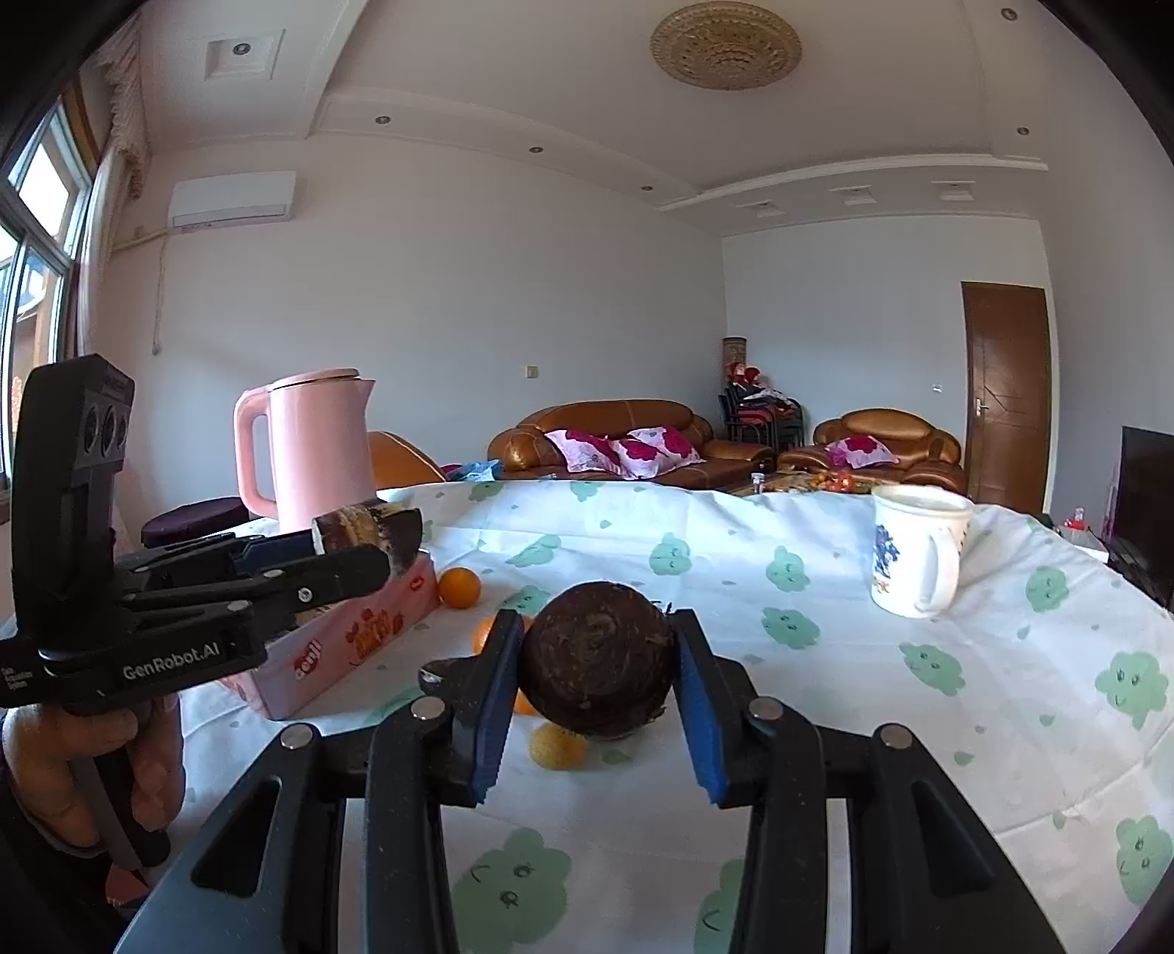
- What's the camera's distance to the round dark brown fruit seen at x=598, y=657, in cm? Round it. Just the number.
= 10
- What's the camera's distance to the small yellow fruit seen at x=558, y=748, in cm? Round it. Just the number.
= 19
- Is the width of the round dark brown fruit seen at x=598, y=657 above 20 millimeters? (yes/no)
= Yes.
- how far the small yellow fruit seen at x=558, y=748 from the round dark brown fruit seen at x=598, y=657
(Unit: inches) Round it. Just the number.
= 5
